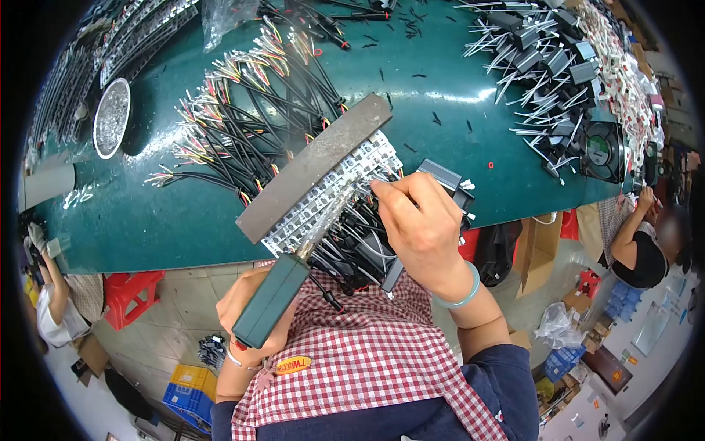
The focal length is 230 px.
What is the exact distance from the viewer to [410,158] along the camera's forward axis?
27.1 cm

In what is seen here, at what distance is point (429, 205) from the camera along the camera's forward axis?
0.629ft

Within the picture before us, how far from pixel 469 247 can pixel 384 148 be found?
46.7cm

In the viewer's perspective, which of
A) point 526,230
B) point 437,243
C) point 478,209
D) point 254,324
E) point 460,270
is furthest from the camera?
point 526,230

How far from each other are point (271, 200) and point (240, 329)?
5.08 inches

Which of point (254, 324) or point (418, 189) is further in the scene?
point (418, 189)

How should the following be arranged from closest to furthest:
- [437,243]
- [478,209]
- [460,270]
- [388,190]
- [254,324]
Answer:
[254,324], [437,243], [388,190], [460,270], [478,209]

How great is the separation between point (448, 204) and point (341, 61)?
0.210 m

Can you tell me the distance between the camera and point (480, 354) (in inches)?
9.33

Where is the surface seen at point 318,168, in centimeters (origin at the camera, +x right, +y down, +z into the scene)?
(-4.1, -5.2, 21.4)

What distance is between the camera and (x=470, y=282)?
0.255 metres

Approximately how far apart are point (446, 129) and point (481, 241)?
1.375 ft

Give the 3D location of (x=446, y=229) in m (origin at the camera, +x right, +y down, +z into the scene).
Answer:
(0.072, 0.007, 0.182)

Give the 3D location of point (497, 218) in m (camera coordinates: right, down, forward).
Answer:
(0.217, -0.005, 0.312)

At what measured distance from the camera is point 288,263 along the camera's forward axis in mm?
163

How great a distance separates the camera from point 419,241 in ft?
0.597

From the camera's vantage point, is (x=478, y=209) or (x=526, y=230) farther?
(x=526, y=230)

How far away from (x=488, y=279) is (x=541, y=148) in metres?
0.458

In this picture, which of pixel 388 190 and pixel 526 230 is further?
pixel 526 230

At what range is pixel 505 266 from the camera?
565 mm

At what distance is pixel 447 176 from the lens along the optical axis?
239 mm

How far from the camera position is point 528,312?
4.580ft

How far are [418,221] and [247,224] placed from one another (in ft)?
0.565
